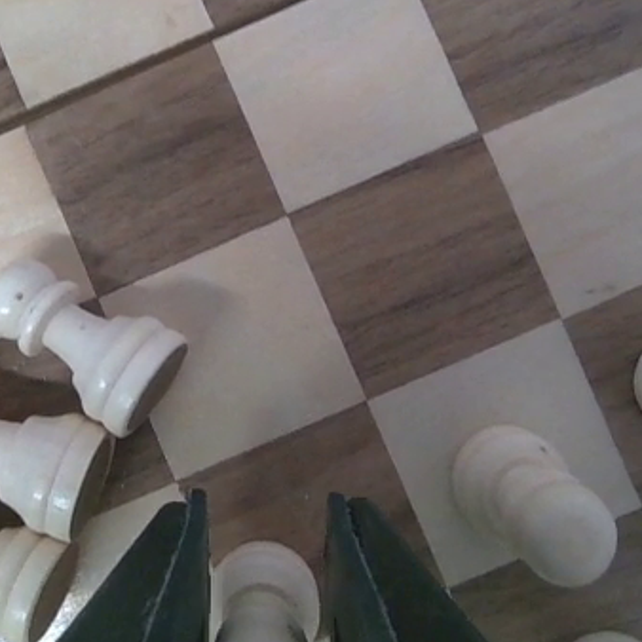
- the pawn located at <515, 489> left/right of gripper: right
